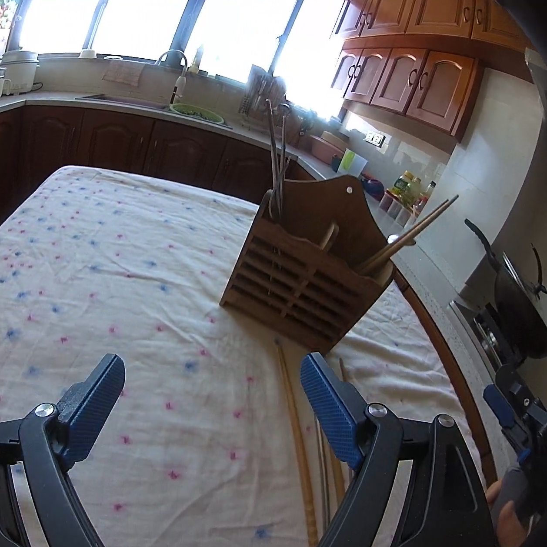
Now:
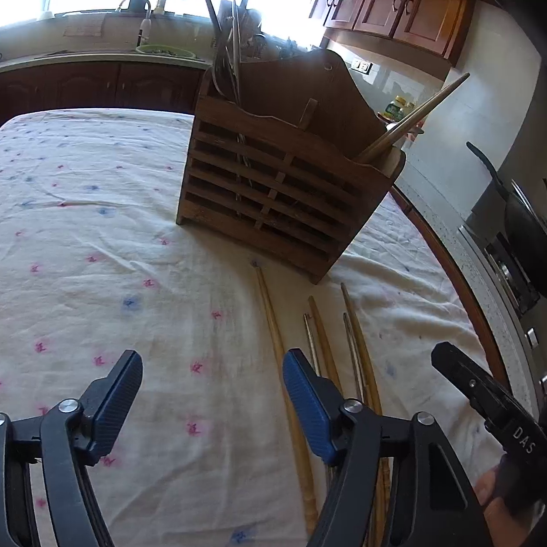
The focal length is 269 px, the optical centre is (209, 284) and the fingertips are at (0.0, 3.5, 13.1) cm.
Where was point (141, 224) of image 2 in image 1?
[194, 304]
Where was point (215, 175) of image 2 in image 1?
[256, 275]
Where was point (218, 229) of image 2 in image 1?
[250, 313]
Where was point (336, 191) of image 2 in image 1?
[343, 295]
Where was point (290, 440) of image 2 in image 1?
[297, 467]
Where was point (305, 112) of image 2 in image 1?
[329, 239]
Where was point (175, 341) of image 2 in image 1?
[222, 396]
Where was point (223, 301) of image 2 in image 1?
[254, 369]
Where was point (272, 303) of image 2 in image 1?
[289, 372]
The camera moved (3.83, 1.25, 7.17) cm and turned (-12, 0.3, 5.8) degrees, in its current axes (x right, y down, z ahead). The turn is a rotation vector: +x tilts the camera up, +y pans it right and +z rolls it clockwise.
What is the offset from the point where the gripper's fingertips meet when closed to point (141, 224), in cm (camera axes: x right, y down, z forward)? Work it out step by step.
Match in image 1: (194, 304)
Lens distortion: small
Corrected for the turn = (194, 304) rotated by (12, -0.3, -5.8) degrees = (192, 249)
Disparity in x = 192 - 141 = 51 px
Pixels from centre = 192 - 209 = -17 px
Depth = (focal length * move right - pixels from centre * move ahead) / disparity = (269 * 3.83 - (-17) * 7.17) / 51 = (1030.27 - (-121.89)) / 51 = 1152.16 / 51 = 22.6 cm
Right of the camera ≈ -6.0 cm
Down from the camera ≈ -5.2 cm
From the fingertips = (right, down, depth) - fingertips = (-6.0, -5.2, 22.6) - (0.0, 3.5, 13.1) = (-6.0, -8.7, 9.5) cm
Would closing now pinch that exact spot? no
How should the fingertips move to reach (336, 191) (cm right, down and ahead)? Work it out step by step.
Match in image 1: (343, 295)
Lens distortion: too large to triangulate
Depth ≈ 16.6 cm
Right of the camera ≈ 8.9 cm
Down from the camera ≈ -6.6 cm
From the fingertips = (right, down, depth) - fingertips = (8.9, -6.6, 16.6) - (0.0, 3.5, 13.1) = (8.9, -10.1, 3.5) cm
Would closing now pinch that exact spot? no
